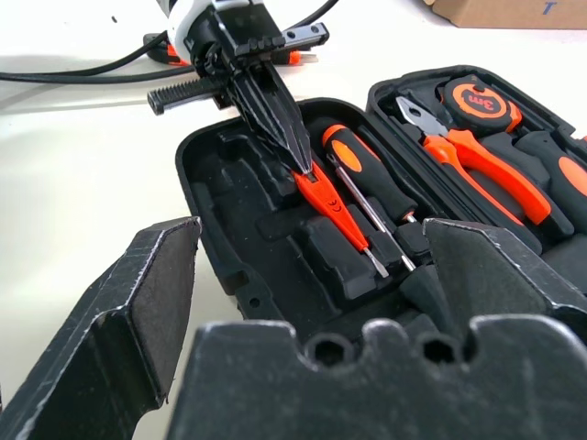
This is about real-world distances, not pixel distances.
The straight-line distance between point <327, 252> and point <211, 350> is fifteen centimetres.
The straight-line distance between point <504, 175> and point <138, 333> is twenty-five centimetres.
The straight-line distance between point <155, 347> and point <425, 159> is twenty-two centimetres.
